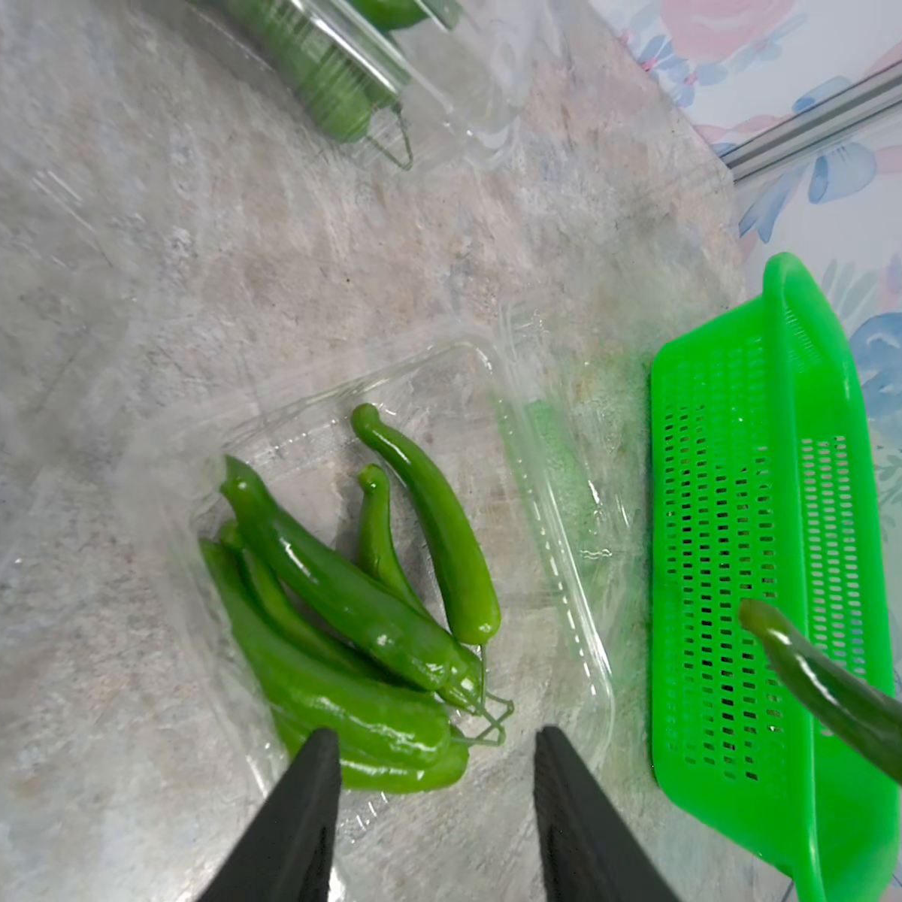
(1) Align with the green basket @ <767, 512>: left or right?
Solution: Right
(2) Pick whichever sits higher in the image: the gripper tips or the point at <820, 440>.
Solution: The point at <820, 440>
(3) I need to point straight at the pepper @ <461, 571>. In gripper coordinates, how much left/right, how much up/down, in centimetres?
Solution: Right 0.9 cm and down 4.1 cm
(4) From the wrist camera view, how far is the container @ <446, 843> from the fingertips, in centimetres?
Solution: 15.7 cm
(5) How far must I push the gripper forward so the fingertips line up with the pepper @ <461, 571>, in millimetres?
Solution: 100 mm
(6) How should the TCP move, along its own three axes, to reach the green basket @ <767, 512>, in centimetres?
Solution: Right 18.6 cm, down 6.6 cm and forward 18.0 cm
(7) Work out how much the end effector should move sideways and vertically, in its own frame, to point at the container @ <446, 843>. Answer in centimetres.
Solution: Right 0.3 cm and down 14.5 cm
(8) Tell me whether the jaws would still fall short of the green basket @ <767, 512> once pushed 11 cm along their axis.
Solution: Yes
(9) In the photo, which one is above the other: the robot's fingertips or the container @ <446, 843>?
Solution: The robot's fingertips
